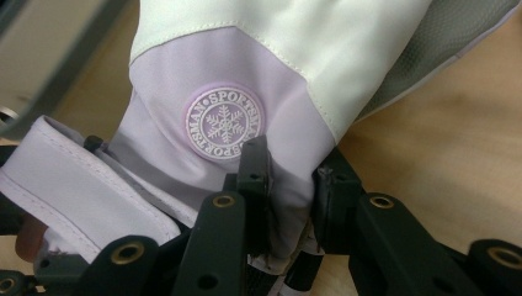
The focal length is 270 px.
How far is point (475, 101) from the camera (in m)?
0.149
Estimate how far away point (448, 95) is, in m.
0.156
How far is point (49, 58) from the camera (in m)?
0.324
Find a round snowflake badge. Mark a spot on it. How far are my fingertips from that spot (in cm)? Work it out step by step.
Where the fingertips would meet: pixel (281, 163), depth: about 11.2 cm
Round snowflake badge: pixel (224, 122), depth: about 9.2 cm
Forward = object depth - fingertip depth = 9.2 - 11.2 = -2.0 cm
Right of the fingertips: about -2.1 cm
Down from the fingertips: about -1.5 cm
Total distance = sqrt(forward^2 + right^2 + down^2) = sqrt((-2.0)^2 + (-2.1)^2 + (-1.5)^2) = 3.3 cm
